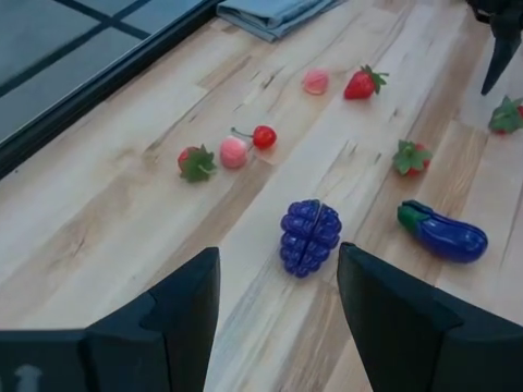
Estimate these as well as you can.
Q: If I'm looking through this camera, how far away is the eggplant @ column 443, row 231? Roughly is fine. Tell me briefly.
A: 297 mm or so.
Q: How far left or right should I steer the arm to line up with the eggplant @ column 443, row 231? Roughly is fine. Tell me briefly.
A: 157 mm right.
